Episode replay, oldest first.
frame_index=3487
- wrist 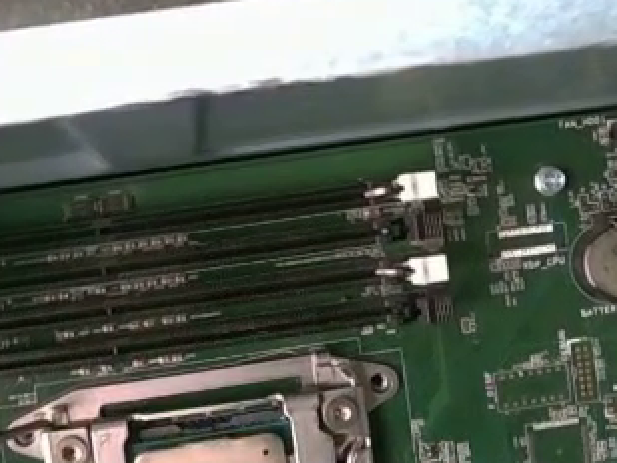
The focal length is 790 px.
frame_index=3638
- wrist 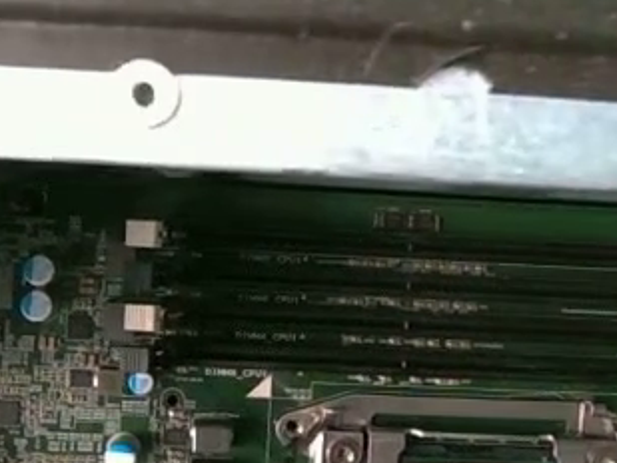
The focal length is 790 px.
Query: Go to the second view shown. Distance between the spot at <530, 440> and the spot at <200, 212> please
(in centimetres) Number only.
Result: 10.6
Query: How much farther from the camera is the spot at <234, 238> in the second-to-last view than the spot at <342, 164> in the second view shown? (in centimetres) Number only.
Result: 14.5
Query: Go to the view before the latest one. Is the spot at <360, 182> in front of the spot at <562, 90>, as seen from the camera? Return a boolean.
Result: false
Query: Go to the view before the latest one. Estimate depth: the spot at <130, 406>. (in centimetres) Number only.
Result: 20.0
